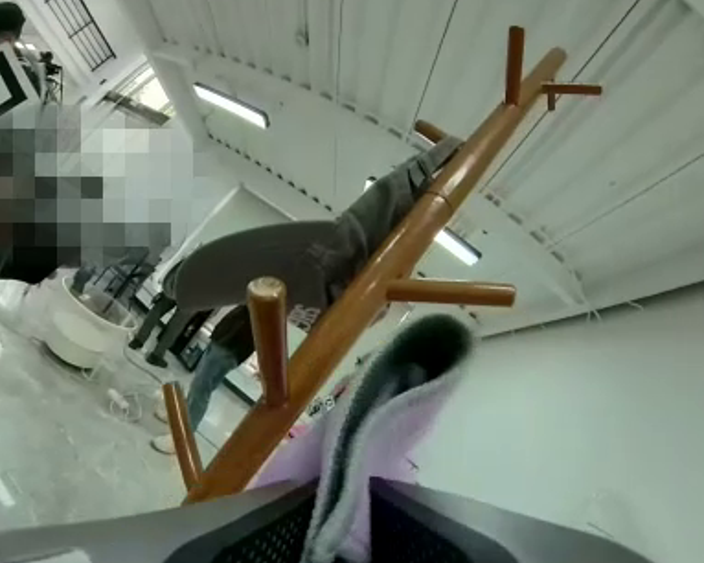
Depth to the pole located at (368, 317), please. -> Roughly 0.6 ft from the viewpoint.
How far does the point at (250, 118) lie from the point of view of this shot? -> Roughly 8.6 ft from the viewpoint.
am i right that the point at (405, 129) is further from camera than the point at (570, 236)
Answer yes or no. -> yes
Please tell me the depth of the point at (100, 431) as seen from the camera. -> It's 3.5 ft away.
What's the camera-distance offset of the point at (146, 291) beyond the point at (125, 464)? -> That's about 8.4 ft.
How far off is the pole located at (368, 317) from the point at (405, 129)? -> I get 7.7 ft.
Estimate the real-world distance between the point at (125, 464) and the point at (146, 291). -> Approximately 10.6 ft.
